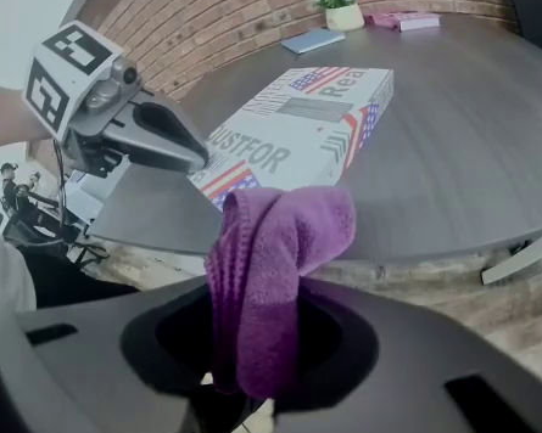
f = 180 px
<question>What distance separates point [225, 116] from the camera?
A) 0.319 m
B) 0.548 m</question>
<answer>A)</answer>
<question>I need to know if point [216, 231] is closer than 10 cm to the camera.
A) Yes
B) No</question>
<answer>B)</answer>
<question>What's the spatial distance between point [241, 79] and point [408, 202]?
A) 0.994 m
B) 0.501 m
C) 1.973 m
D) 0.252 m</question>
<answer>B)</answer>
